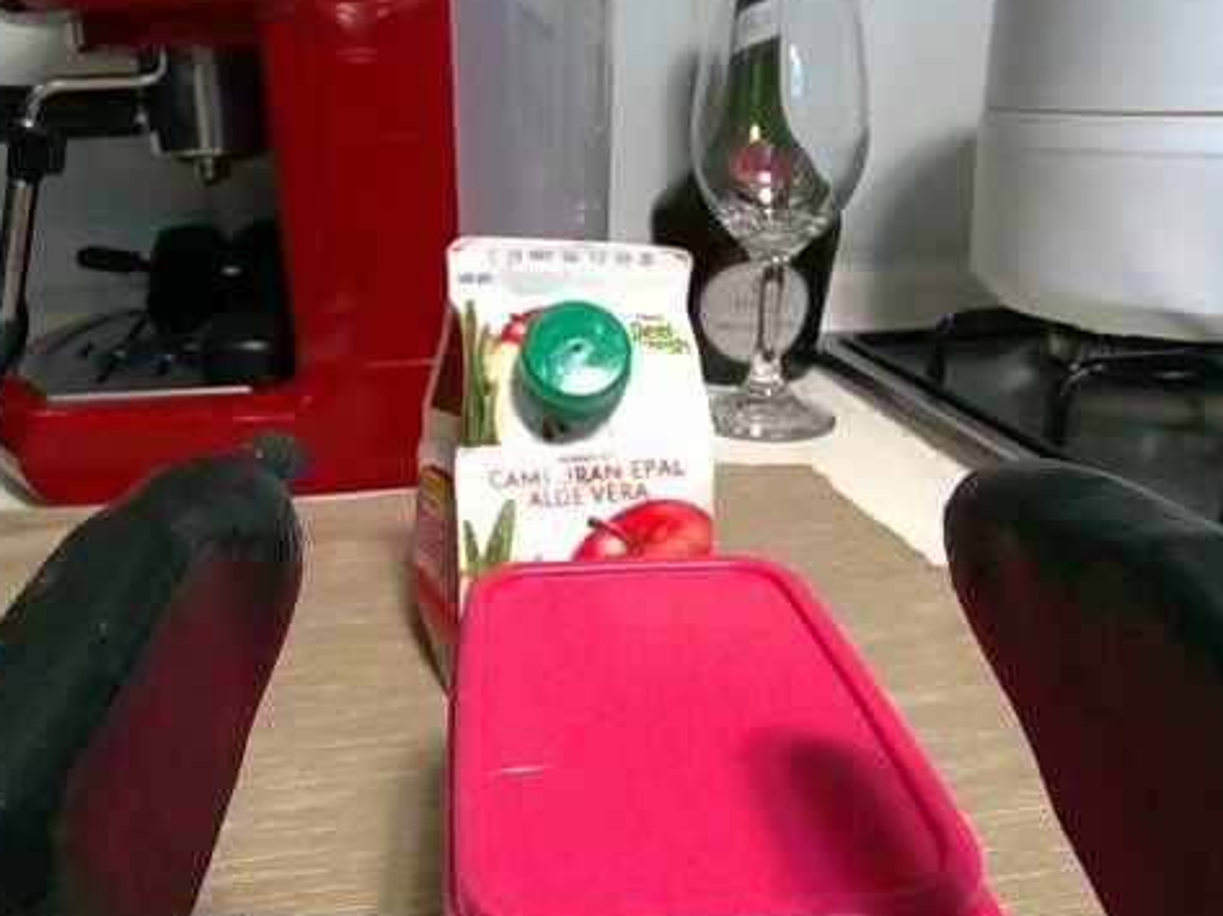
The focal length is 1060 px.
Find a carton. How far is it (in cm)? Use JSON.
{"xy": [570, 441], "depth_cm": 25.7}
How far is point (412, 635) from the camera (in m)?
0.293
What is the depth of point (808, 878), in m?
0.117
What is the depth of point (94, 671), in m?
0.063
